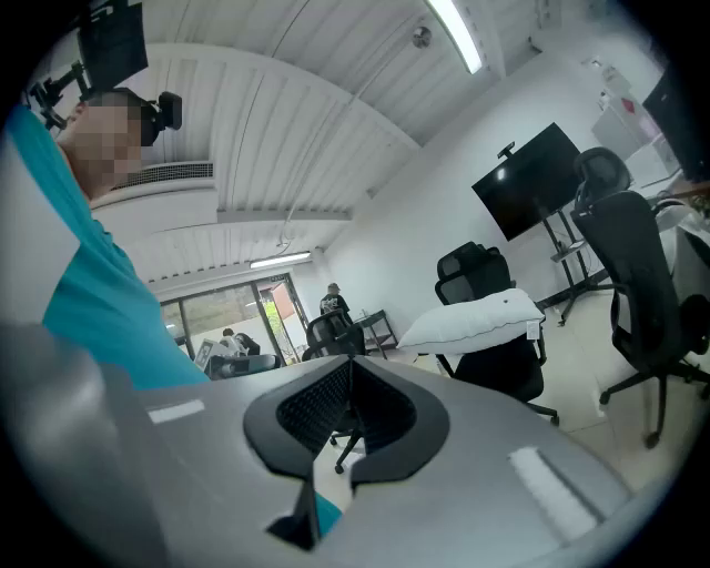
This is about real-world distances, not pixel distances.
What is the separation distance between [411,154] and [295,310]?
3.87 metres

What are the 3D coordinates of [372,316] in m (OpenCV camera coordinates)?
(0.316, 0.655, 3.027)

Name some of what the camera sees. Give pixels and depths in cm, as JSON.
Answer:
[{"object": "cushion", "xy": [477, 320], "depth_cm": 59.2}]

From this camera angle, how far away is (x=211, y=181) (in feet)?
3.52

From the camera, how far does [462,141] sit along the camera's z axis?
1.56 meters

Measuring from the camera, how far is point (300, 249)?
3.76 meters

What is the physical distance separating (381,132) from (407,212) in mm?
1184

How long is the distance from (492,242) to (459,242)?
1.327ft

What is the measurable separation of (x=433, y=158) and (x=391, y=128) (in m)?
0.76

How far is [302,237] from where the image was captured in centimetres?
337.3

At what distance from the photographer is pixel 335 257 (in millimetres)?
3866

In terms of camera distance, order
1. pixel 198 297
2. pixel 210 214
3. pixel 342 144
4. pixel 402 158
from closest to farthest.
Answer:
pixel 210 214 → pixel 342 144 → pixel 402 158 → pixel 198 297

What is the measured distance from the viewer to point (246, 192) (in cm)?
172.3

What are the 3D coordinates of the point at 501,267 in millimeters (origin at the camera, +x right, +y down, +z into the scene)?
(867, -77, 805)

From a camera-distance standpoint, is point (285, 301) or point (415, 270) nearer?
point (415, 270)

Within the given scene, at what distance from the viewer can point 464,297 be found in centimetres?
102.3

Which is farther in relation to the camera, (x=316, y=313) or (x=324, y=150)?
(x=316, y=313)

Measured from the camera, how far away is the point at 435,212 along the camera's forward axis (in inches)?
82.75
